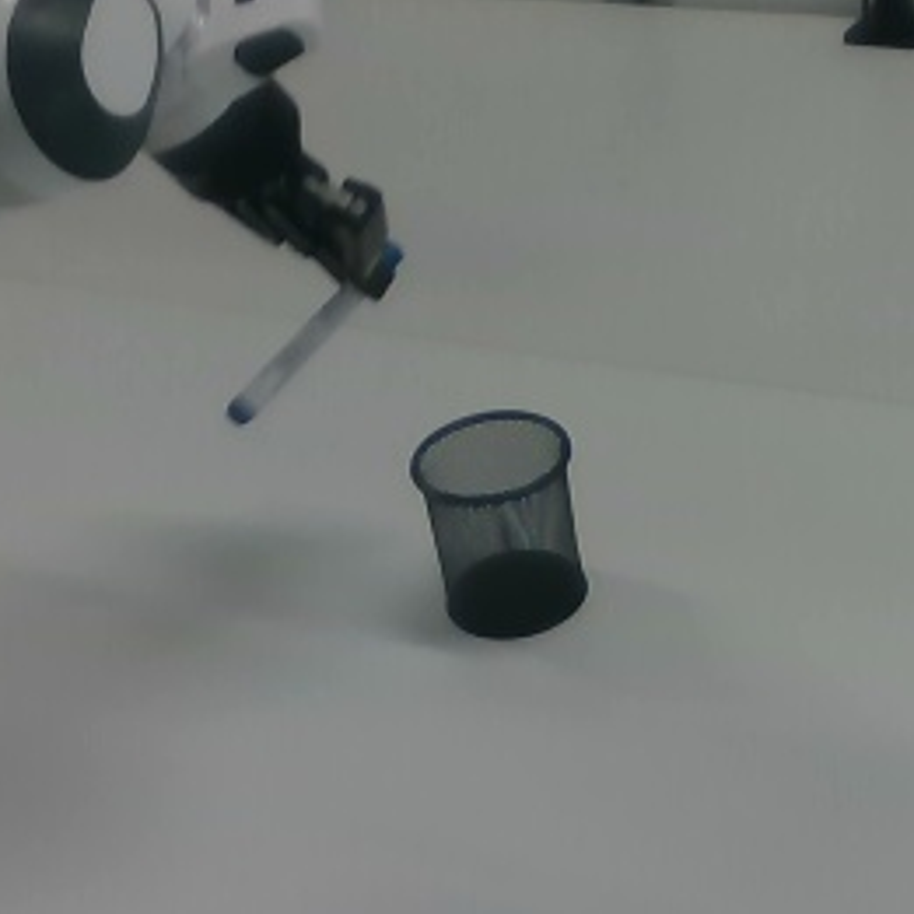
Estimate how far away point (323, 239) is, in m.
1.14
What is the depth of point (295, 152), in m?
1.09
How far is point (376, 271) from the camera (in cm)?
117.7
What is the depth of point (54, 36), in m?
0.90
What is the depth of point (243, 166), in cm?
107.1
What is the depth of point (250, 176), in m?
1.08
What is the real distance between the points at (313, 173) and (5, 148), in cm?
22.2
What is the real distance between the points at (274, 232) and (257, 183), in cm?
7.4
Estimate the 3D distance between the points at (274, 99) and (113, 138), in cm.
16.1
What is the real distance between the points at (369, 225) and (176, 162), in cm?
10.9
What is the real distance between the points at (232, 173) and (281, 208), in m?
0.05
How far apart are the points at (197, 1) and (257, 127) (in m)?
0.07
